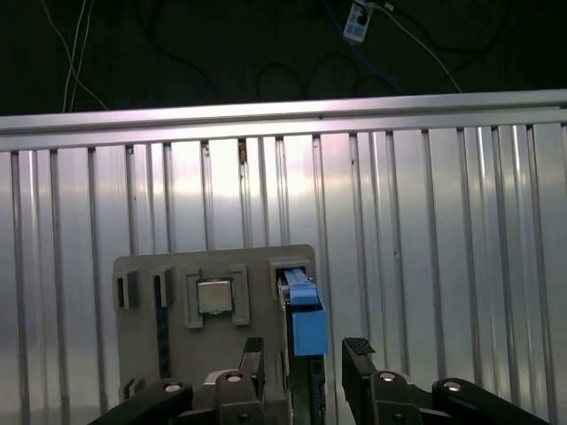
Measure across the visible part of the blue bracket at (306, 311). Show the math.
Actual size ≈ 2.0 cm
Endpoints: (291, 313), (324, 309)
Apparent size = √((324 − 291)² + (313 − 309)²) = 33 px
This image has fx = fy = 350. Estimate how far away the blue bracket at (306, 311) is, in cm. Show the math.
Distance = focal length × actual size / apparent size = 350 × 2.0 / 33 = 21.2 cm
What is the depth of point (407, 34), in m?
1.237
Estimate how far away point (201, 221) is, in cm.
37.1
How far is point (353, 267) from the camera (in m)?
0.375
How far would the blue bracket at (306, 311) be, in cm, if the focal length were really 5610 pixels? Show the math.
Distance = focal length × actual size / apparent size = 5610 × 2.0 / 33 = 340.0 cm
